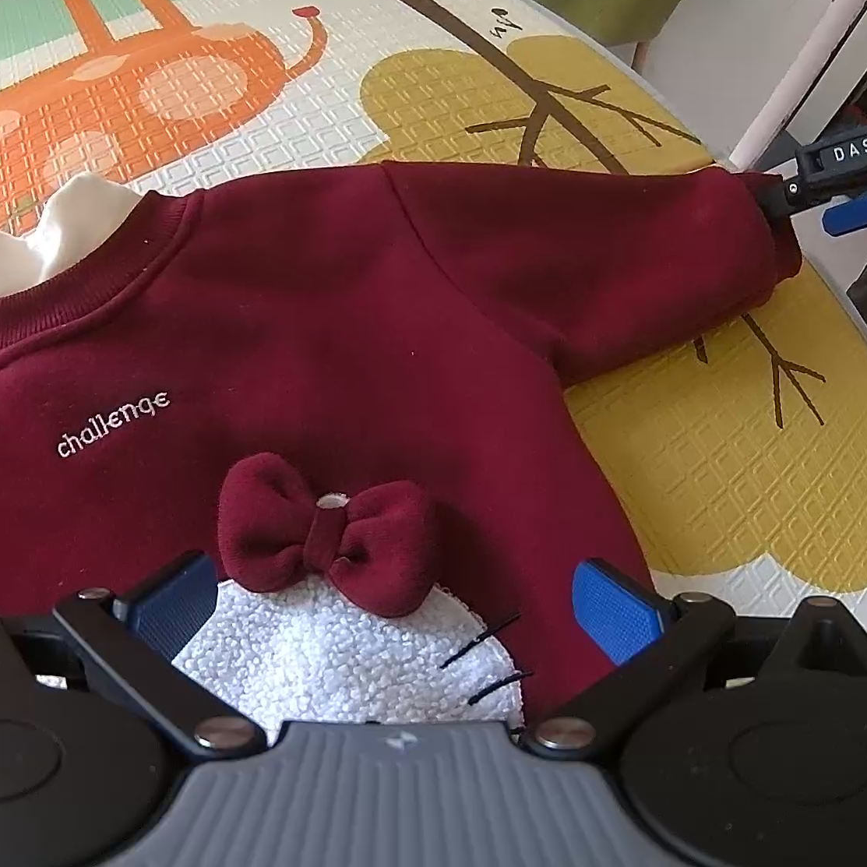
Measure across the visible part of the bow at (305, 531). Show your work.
Physical size ≈ 7.6 cm
Opposite edges: (217, 514), (439, 557)
Size in pixels = √((439 − 217)² + (557 − 514)²) = 226 px
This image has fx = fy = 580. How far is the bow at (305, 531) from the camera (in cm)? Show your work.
Depth = focal length × physical size / size in pixels = 580 × 7.6 / 226 = 19.5 cm
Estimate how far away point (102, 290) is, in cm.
21.0
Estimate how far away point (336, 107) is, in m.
0.318
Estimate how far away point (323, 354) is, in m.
0.221
